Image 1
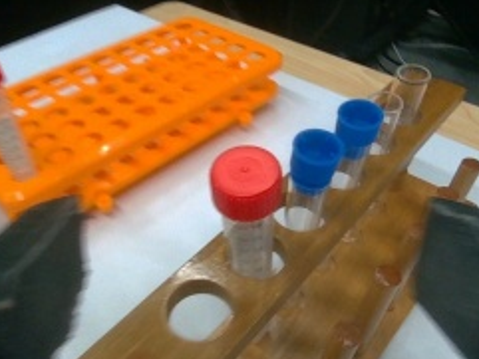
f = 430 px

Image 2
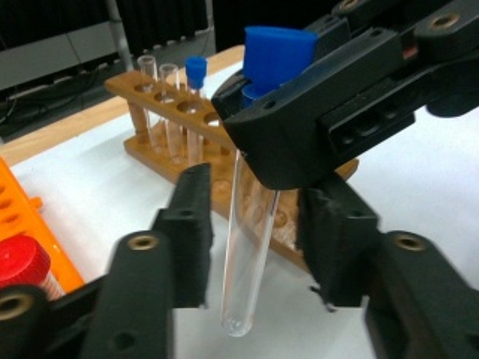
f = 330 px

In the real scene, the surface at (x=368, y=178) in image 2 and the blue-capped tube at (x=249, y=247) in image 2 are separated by 25 cm, point to point.
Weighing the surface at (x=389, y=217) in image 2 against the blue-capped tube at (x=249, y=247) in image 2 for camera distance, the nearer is the blue-capped tube at (x=249, y=247) in image 2.
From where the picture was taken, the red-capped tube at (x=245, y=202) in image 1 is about 12 cm away.
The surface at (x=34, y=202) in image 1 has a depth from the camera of 24 cm.
